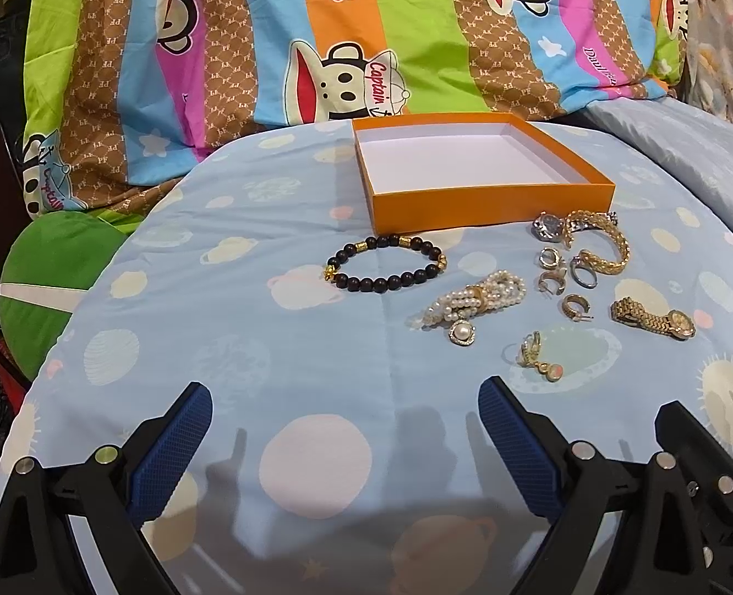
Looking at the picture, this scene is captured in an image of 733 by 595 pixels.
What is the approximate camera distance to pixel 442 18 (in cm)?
45.2

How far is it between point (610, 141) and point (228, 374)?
0.573 m

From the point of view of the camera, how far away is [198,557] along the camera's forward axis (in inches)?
3.70

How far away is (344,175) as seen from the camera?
0.311 metres

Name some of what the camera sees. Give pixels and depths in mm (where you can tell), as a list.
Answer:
- gold chain bangle (601,249)
- drop earring (534,356): 152 mm
- empty orange box (484,200): 214 mm
- green cushion (51,273): 324 mm
- black bead bracelet (386,263)
- pearl bracelet (469,302)

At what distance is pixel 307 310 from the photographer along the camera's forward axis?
0.621ft

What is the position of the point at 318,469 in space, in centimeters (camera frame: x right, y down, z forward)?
(-1.8, 7.0, 12.5)

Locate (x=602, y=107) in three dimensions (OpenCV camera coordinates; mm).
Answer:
(418, -319, 411)

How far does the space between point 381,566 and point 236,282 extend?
184 mm

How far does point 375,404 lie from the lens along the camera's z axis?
0.145 meters

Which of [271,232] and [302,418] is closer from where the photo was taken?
[302,418]

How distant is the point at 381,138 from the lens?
371 millimetres

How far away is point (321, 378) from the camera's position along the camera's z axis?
0.514 feet

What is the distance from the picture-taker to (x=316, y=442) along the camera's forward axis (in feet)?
0.439

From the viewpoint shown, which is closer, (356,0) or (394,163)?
(394,163)

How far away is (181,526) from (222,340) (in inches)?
4.12

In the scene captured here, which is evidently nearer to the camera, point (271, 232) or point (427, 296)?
point (427, 296)

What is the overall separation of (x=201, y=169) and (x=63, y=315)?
28.6cm
